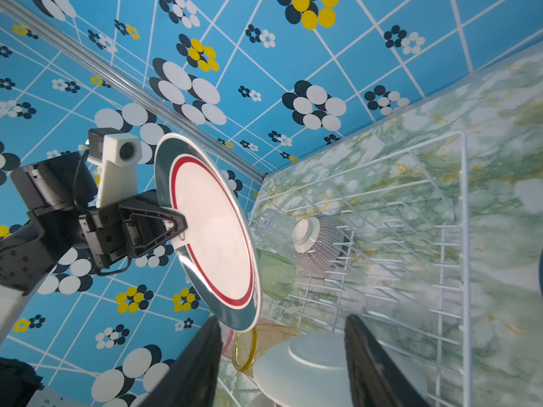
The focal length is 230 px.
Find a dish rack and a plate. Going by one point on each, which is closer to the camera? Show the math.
Dish rack: pixel (399, 280), depth ≈ 33.9 cm
Plate: pixel (215, 249), depth ≈ 24.5 cm
Depths: 24.5 < 33.9
Closer to the camera: plate
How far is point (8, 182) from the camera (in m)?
0.637
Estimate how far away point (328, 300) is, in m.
0.422
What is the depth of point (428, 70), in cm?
45.2
